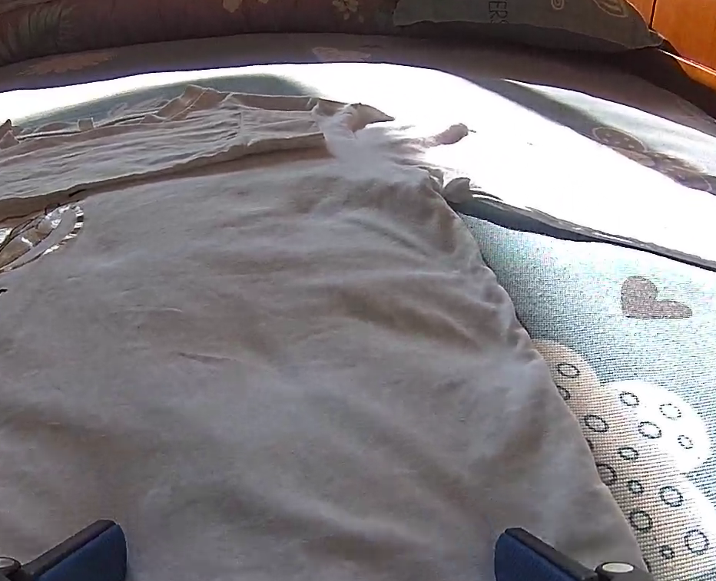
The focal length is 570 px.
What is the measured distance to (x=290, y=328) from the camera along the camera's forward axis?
21.1cm

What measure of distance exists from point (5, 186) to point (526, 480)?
36.4cm

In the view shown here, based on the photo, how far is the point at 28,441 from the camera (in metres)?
0.16

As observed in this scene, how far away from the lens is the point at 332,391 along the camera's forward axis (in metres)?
0.18

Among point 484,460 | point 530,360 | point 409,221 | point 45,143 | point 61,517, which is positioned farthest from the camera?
point 45,143

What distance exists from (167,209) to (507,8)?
2.290ft

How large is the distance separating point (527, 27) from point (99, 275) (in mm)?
775

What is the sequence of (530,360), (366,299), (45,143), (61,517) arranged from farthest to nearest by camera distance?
(45,143)
(366,299)
(530,360)
(61,517)

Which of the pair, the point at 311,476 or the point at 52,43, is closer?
the point at 311,476

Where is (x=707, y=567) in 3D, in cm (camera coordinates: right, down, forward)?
(11.1, 7.8, 13.8)

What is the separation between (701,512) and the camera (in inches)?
6.10

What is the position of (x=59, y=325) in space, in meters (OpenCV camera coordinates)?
(-0.118, 0.010, 0.207)

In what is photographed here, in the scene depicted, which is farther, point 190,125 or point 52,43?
point 52,43

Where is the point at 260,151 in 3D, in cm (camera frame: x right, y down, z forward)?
(-6.0, -9.0, 35.6)

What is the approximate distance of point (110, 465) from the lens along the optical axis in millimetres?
153

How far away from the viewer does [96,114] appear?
473mm

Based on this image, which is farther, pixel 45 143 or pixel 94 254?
pixel 45 143

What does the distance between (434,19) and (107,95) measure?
474 mm

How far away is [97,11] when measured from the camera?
801 millimetres

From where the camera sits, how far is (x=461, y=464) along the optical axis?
0.16m

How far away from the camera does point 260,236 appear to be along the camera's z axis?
26.8 centimetres

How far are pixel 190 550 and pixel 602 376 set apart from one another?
16.0 cm

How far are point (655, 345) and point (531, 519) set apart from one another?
117 mm
